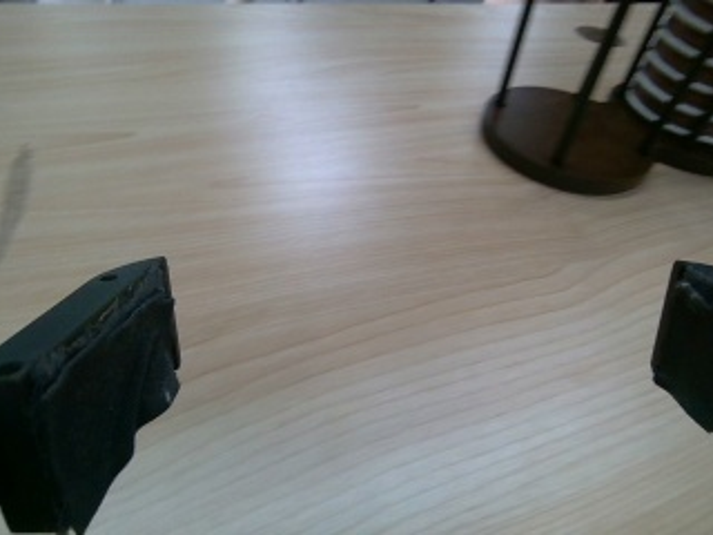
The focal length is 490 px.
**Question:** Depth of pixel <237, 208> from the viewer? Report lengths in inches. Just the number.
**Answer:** 9.3

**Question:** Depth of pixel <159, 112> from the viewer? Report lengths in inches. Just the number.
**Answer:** 11.3

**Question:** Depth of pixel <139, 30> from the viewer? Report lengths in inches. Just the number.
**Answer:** 14.2

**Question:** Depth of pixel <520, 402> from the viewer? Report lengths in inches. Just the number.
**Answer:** 7.0

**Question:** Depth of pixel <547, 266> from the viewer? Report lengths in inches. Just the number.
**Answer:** 9.1

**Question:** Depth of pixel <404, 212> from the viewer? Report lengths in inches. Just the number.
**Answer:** 9.7

